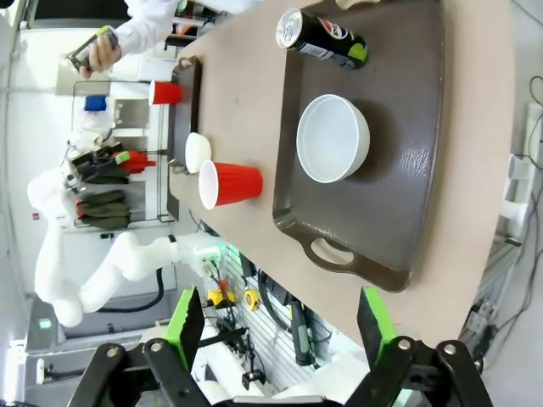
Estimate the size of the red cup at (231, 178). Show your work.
Real size ≈ 13.4 cm
Edge pixels: (198, 187), (260, 171)
Size in pixels = √((260 - 198)² + (187 - 171)²) = 64 px
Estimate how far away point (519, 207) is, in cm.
93.5
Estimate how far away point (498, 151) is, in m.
0.247
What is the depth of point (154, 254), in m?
1.058
